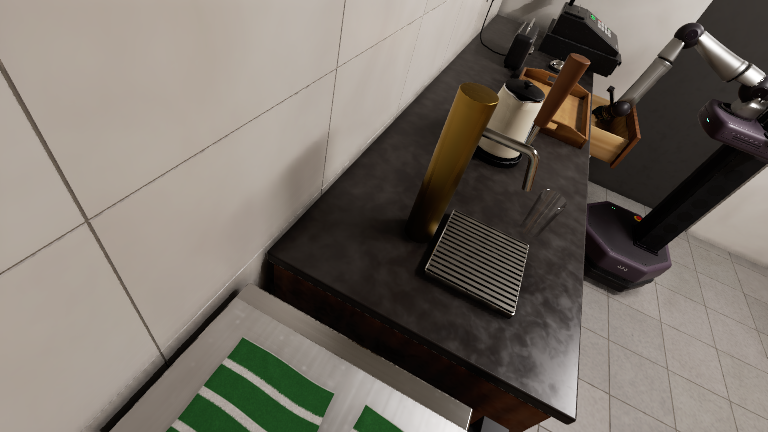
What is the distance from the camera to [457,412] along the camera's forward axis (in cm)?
59.2

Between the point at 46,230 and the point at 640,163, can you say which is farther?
the point at 640,163

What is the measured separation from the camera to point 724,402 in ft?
5.72

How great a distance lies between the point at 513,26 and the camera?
7.225 feet

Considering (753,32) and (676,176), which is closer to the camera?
(753,32)

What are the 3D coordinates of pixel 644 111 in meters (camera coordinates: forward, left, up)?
(2.416, -1.747, 0.701)

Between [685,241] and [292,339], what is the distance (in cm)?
303.7

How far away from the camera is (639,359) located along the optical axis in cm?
180.6

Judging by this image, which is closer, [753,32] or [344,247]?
[344,247]

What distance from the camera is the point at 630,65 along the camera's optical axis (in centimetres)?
219.9

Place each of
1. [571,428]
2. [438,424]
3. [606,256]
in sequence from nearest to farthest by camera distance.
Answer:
[438,424]
[571,428]
[606,256]

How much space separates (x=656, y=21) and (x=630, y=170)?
40.94 inches

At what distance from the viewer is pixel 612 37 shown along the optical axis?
6.403 feet

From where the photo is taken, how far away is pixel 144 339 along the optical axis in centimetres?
49.5

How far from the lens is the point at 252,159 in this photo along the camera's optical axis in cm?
53.5

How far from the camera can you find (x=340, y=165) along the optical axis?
2.968 ft

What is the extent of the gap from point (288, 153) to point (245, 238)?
0.17 meters

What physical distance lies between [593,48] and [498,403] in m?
1.90

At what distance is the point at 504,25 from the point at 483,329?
2079 millimetres

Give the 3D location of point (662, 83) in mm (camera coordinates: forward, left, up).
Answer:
(2284, -1766, 840)

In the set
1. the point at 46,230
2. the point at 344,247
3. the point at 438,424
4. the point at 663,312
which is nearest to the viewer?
the point at 46,230

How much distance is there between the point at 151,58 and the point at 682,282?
2.91 meters

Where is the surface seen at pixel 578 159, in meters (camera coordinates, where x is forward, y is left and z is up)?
(1.253, -0.676, 0.196)
